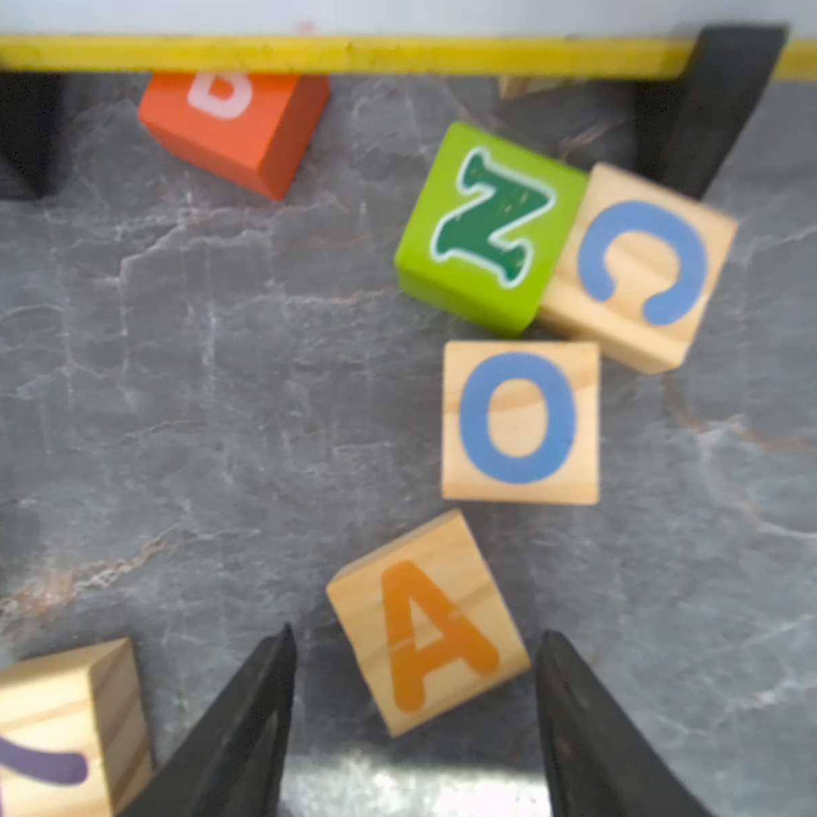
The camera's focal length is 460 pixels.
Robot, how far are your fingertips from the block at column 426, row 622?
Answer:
The gap is 1.2 cm.
